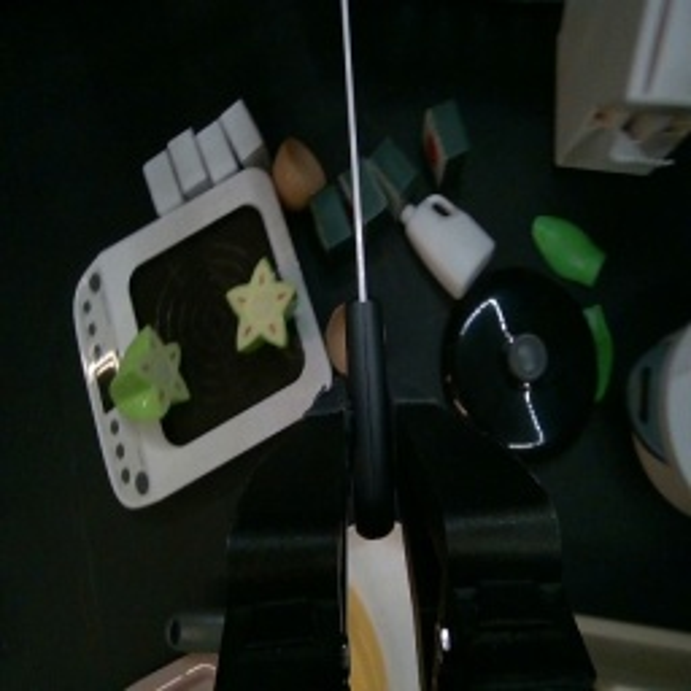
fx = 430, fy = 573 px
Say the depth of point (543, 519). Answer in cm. approximately 7.2 centimetres
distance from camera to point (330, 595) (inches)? approximately 2.8 inches
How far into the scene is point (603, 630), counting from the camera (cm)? approximately 28.7 centimetres
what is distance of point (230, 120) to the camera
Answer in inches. approximately 13.1 inches
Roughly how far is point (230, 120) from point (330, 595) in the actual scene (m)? approximately 0.321 metres
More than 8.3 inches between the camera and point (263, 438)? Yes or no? yes
